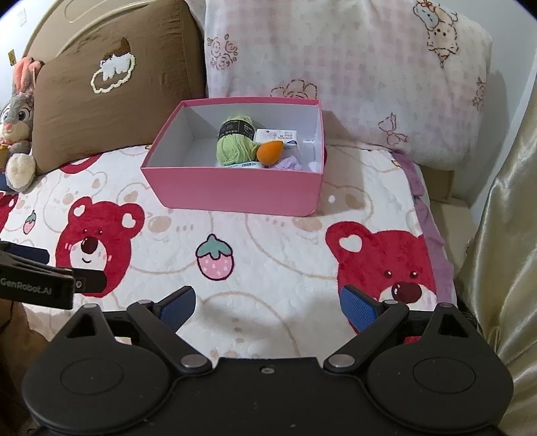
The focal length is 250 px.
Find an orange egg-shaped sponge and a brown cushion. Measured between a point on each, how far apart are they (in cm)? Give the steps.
Orange egg-shaped sponge: pixel (269, 152), depth ≈ 42.6 cm
Brown cushion: pixel (79, 121), depth ≈ 47.2 cm
Difference across the image ≈ 52.5 cm
Depth difference = 47.2 - 42.6 = 4.6 cm
Straight-line distance = √(difference across the image² + depth difference²) = √(52.5² + 4.6²) = 52.7 cm
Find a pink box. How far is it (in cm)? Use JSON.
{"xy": [181, 170], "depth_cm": 35.0}
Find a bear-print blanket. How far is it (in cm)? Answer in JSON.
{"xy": [265, 277], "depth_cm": 36.6}
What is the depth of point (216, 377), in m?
0.052
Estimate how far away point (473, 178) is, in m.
0.653
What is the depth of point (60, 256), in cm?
40.0
